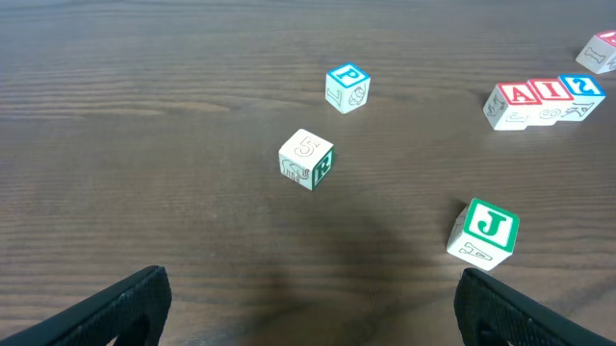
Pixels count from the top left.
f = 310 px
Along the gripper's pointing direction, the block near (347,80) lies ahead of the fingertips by 22 centimetres.
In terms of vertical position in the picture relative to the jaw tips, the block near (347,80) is further up.
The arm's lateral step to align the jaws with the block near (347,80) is 3 centimetres right.
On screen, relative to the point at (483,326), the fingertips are higher.
